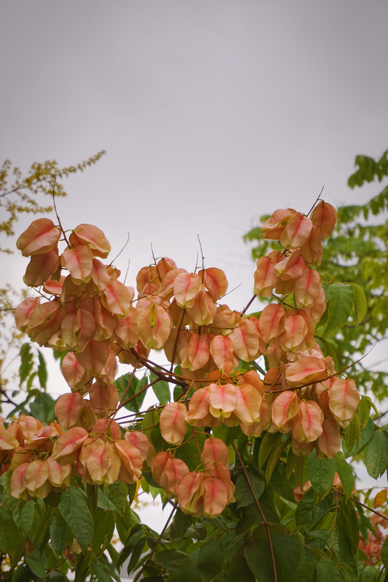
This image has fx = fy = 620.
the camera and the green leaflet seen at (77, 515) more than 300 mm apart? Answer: Yes
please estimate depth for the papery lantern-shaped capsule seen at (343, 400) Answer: 598 mm
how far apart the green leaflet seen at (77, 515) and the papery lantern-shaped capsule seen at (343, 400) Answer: 312 mm
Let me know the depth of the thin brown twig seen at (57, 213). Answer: 598 mm
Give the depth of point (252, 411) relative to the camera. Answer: 582 mm
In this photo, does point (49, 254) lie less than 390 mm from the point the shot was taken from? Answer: No
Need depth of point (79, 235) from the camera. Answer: 591 mm
